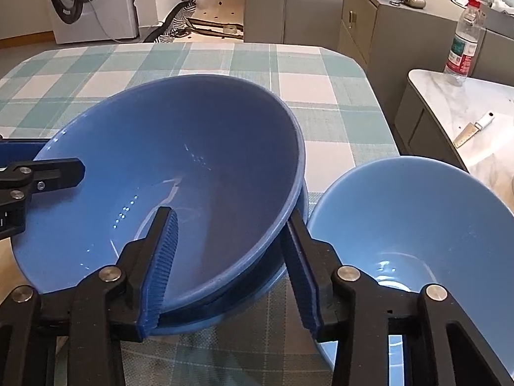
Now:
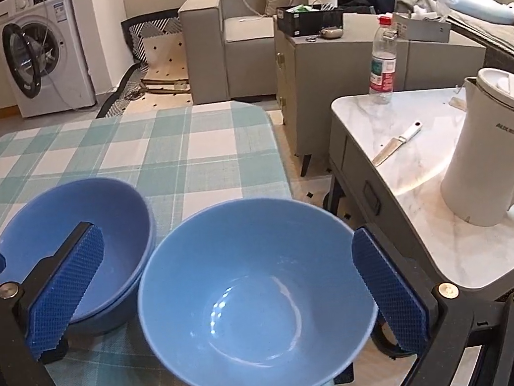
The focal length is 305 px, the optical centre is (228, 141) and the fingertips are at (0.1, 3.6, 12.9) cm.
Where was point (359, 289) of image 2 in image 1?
out of view
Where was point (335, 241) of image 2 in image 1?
[501, 224]
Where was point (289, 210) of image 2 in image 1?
[456, 181]
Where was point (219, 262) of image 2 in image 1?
[370, 228]
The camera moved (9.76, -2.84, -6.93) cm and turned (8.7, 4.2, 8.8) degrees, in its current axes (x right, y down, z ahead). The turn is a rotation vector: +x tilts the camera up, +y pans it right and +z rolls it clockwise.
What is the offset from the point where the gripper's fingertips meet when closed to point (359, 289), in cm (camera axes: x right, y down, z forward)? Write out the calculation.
In image 1: out of view, so can't triangulate
Depth ≈ 18.6 cm
Right of the camera ≈ 9.5 cm
Down from the camera ≈ 10.7 cm
Offset = (right, down, depth) − fingertips = (9.5, 10.7, 18.6) − (0.1, 3.6, 12.9) = (9.4, 7.1, 5.7) cm
If I closed now, would that point be between the fingertips? no
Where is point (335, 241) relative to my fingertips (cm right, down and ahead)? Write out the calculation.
In image 1: (501, 224)
Lens distortion: too large to triangulate
Depth ≈ 22.1 cm
Right of the camera ≈ 8.5 cm
Down from the camera ≈ 7.9 cm
Offset = (right, down, depth) − fingertips = (8.5, 7.9, 22.1) − (0.1, 3.6, 12.9) = (8.4, 4.3, 9.2) cm
If I closed now, would that point be between the fingertips? no
